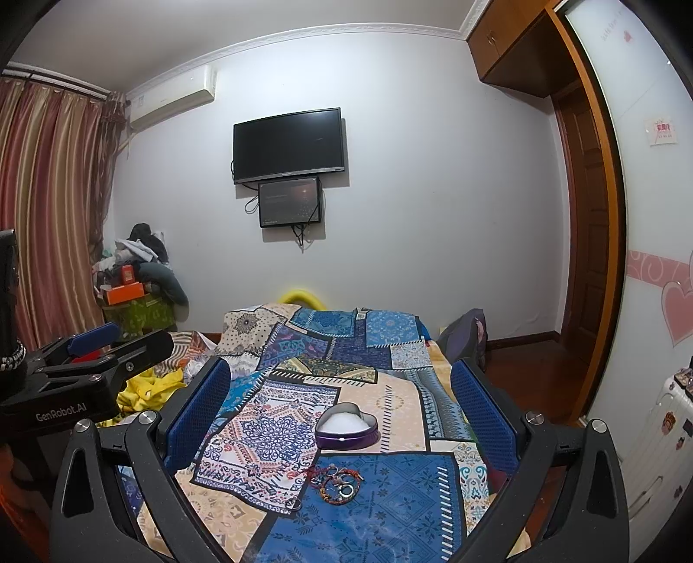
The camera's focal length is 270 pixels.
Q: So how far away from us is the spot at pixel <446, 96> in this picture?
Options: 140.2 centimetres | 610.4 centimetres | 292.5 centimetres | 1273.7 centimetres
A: 140.2 centimetres
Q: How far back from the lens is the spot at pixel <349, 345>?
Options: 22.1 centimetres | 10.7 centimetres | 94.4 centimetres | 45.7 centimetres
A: 94.4 centimetres
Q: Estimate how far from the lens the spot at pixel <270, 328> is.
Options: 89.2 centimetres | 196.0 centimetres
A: 89.2 centimetres
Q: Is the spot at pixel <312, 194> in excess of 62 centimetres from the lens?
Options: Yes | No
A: Yes
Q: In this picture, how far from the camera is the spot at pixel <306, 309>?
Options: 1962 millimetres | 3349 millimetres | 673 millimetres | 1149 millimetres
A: 1149 millimetres
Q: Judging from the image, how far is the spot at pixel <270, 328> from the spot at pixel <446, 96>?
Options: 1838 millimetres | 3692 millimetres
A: 1838 millimetres
